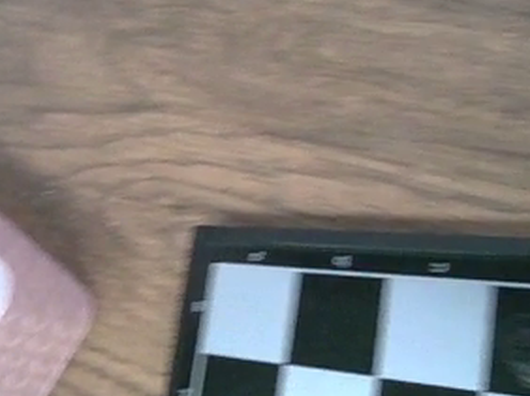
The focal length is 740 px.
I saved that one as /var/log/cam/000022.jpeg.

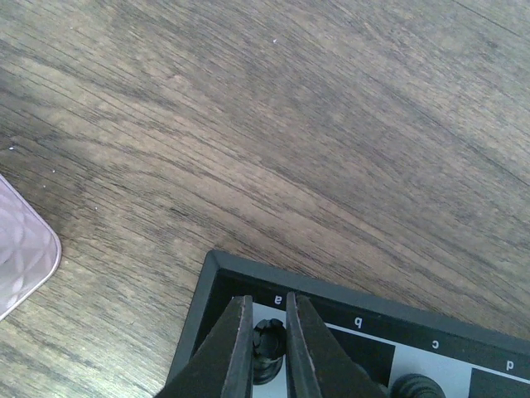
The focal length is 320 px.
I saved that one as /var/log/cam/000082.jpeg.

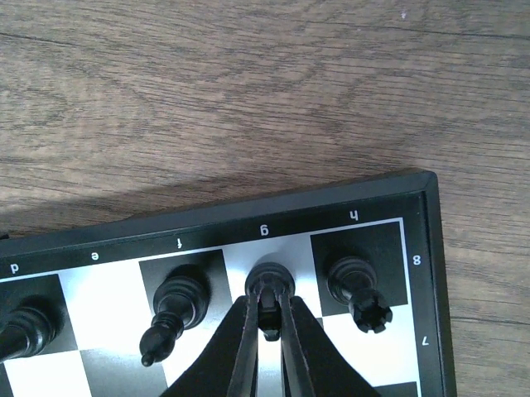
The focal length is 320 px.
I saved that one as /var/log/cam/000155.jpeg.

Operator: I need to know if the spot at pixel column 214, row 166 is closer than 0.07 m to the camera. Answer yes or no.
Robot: No.
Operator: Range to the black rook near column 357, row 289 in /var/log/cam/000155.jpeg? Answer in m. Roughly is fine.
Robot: 0.10 m.
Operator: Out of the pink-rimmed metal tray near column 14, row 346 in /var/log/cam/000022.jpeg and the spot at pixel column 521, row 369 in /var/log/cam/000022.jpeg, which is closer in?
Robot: The spot at pixel column 521, row 369 in /var/log/cam/000022.jpeg.
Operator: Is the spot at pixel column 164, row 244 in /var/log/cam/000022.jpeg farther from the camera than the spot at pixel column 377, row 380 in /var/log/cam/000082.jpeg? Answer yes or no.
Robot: Yes.
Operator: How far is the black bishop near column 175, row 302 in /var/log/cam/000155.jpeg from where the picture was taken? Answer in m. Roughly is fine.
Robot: 0.11 m.
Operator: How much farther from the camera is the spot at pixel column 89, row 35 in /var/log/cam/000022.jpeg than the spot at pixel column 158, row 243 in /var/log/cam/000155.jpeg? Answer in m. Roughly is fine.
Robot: 0.24 m.
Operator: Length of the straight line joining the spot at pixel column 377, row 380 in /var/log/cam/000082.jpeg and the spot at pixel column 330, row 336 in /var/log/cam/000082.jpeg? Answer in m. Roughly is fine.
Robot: 0.07 m.
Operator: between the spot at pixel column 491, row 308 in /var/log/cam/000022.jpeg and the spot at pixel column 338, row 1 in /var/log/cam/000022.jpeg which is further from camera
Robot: The spot at pixel column 338, row 1 in /var/log/cam/000022.jpeg.
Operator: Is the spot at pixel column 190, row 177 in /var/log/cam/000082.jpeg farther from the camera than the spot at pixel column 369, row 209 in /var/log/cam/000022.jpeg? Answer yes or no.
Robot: No.
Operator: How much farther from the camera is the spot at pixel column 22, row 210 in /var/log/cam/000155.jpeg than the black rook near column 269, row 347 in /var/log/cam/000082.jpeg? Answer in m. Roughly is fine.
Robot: 0.02 m.
